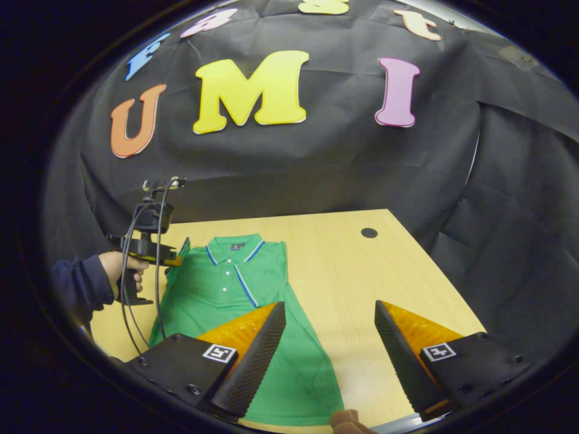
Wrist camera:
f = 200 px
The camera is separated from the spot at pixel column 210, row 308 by 13.8 in.
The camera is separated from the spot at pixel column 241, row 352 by 2.9 in.
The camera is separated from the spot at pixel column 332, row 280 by 16.4 in.
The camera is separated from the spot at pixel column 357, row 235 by 22.1 in.
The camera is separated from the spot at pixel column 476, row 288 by 21.3 in.
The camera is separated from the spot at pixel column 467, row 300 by 23.1 in.
